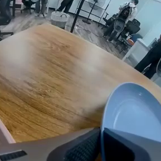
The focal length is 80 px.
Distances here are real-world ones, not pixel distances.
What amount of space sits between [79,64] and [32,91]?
126 millimetres

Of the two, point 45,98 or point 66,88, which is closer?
point 45,98

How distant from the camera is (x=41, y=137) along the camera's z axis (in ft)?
0.323

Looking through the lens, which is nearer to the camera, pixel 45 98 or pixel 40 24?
pixel 45 98

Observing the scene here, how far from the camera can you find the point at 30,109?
0.391 feet

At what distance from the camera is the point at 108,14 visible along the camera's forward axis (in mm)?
3507

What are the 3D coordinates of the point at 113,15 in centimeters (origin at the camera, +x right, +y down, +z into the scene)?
(140.7, -323.4, 338.1)

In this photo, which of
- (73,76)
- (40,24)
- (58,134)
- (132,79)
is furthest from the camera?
(40,24)

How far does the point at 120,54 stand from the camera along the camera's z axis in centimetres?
242.6

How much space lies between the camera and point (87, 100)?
156 millimetres

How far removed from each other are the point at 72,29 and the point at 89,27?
190.0 cm

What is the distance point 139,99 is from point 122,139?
0.138 meters

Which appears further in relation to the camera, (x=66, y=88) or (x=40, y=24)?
(x=40, y=24)

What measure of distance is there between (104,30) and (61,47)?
4.192 meters

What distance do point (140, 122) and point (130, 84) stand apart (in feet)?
0.271

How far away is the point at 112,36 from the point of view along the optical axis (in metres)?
2.825

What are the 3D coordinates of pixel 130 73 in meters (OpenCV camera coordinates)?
(0.177, -0.028, 0.270)

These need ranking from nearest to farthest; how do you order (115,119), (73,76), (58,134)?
(58,134) < (115,119) < (73,76)

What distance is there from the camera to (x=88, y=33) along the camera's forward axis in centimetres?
263.1

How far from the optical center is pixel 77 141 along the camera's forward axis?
0.070 metres

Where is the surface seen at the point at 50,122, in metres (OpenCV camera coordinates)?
(-0.046, 0.060, 0.114)

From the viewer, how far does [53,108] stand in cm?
13.0

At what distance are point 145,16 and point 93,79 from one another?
3.938 metres
